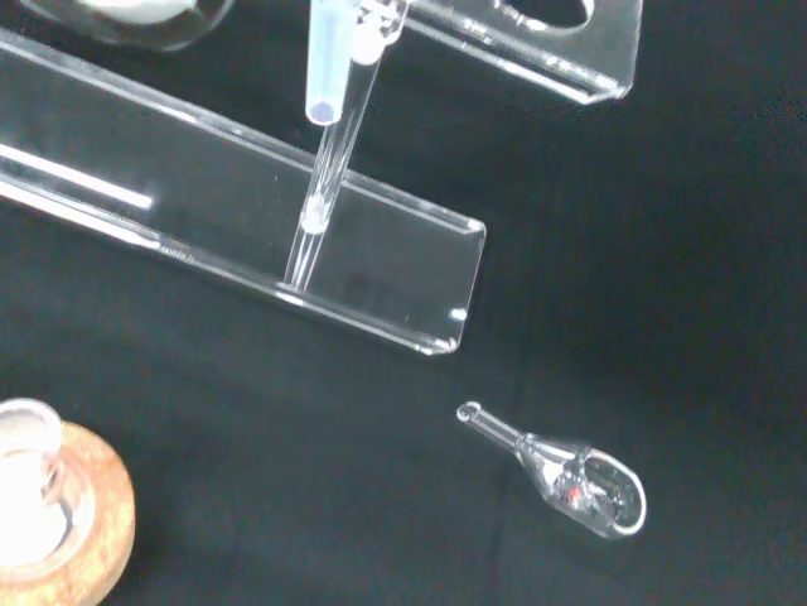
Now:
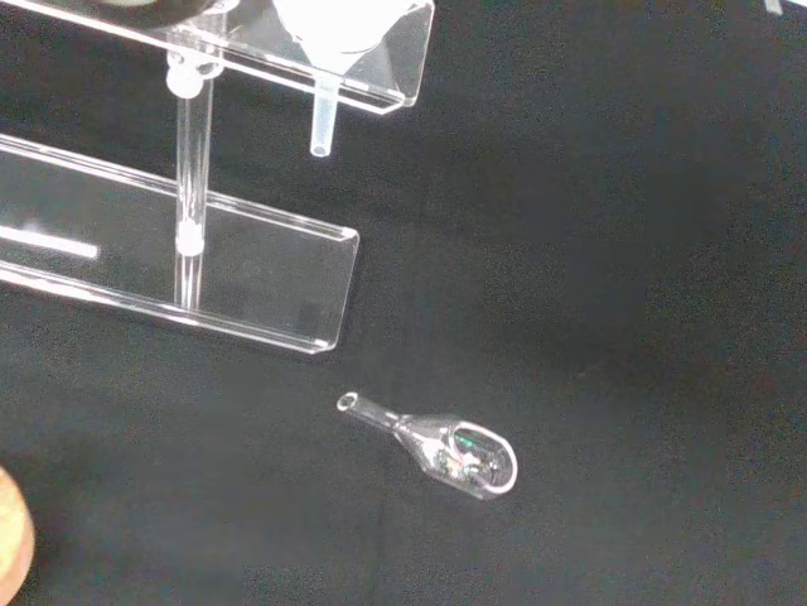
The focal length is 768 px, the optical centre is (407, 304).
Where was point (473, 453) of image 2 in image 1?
[597, 485]
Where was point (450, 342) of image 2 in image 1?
[576, 358]
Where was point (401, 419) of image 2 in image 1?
[525, 438]
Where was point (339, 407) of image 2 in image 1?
[459, 416]
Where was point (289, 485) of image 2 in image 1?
[400, 498]
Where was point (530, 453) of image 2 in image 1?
[654, 494]
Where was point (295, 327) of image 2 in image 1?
[414, 323]
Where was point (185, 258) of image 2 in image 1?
[307, 235]
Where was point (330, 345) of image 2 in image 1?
[451, 347]
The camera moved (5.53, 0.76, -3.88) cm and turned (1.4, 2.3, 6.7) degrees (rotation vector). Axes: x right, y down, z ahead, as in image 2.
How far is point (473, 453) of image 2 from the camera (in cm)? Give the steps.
Same point in image 1: (597, 485)
Lens distortion: small
Corrected for the turn = (597, 485) rotated by (-1.4, -2.3, -6.7) degrees = (586, 481)
Disparity in x = 586 − 473 = 113 px
Pixels from centre = 586 − 407 = 179 px
Depth = (focal length × move right − pixels from centre × move ahead) ÷ disparity = (768 × 5.53 − 179 × (-3.88)) ÷ 113 = (4247.04 − (-694.52)) ÷ 113 = 4941.56 ÷ 113 = 43.7 cm
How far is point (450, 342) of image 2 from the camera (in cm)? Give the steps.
Same point in image 1: (576, 358)
Lens distortion: small
Corrected for the turn = (576, 358) rotated by (-1.4, -2.3, -6.7) degrees = (550, 358)
Disparity in x = 550 − 450 = 100 px
Pixels from centre = 550 − 407 = 143 px
Depth = (focal length × move right − pixels from centre × move ahead) ÷ disparity = (768 × 5.53 − 143 × (-3.88)) ÷ 100 = (4247.04 − (-554.84)) ÷ 100 = 4801.88 ÷ 100 = 48.0 cm
